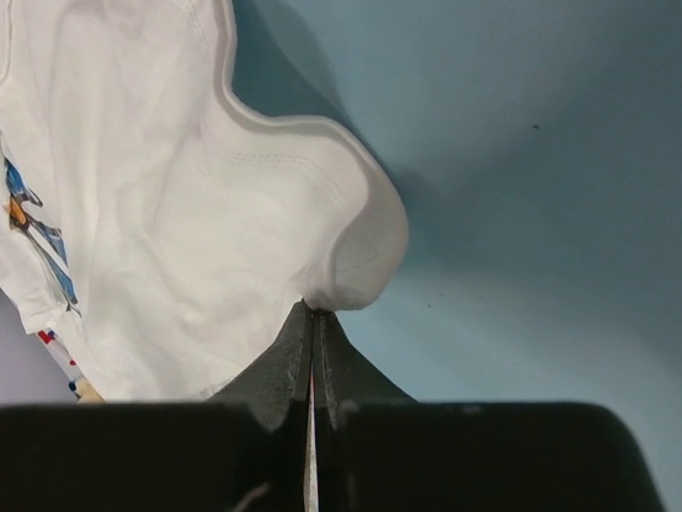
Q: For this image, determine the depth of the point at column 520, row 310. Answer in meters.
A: 0.127 meters.
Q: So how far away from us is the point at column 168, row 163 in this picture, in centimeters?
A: 20.2 centimeters.
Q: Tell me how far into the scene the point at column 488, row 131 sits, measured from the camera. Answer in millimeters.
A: 107 millimeters.
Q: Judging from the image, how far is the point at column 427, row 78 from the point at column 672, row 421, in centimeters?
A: 9.8 centimeters.
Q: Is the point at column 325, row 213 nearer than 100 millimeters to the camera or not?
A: No.
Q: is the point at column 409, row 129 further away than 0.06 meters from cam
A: Yes.
